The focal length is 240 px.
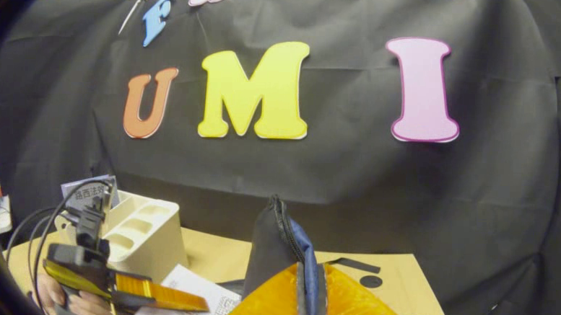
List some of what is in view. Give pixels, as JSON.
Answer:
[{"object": "cream bookshelf", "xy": [144, 233]}]

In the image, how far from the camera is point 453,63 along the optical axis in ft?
1.35

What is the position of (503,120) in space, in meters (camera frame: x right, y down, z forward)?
(0.529, -0.125, 0.377)

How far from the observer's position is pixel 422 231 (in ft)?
1.69

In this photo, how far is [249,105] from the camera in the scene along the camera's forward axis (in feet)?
2.15

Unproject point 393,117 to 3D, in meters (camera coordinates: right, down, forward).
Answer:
(0.250, -0.109, 0.484)

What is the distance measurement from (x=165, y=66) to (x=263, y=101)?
490mm

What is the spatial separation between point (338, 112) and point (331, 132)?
0.185ft

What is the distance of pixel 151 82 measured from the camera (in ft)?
2.66

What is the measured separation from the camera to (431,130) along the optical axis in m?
0.44

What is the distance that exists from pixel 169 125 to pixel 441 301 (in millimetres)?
1131

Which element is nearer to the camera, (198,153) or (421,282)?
(421,282)

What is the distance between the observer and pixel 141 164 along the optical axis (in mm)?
823

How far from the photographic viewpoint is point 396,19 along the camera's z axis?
48.3cm

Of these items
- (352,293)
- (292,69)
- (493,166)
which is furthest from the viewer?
(292,69)

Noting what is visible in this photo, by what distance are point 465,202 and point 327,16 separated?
0.69 meters

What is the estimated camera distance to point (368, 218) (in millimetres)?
561

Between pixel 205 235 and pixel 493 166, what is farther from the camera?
pixel 205 235
